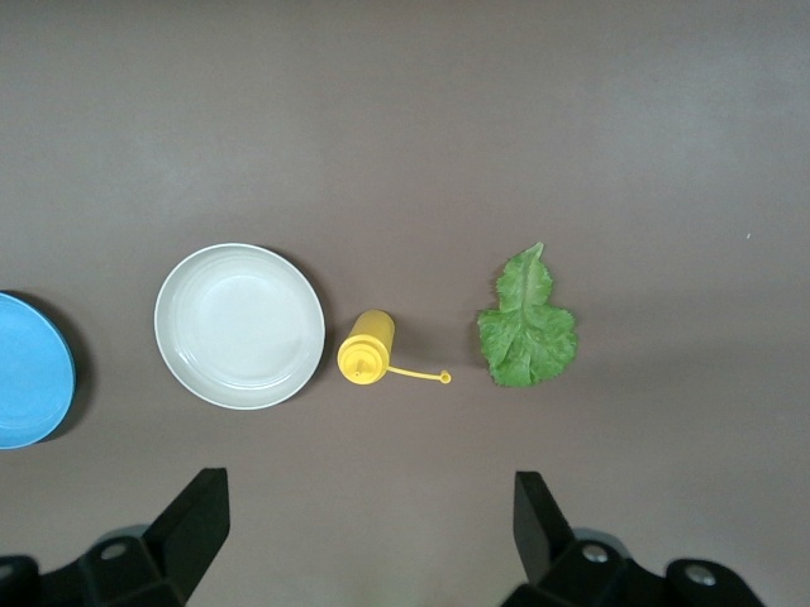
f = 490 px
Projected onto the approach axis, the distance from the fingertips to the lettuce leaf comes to 41 cm.
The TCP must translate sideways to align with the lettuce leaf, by 15 cm right.
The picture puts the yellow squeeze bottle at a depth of 44 cm.
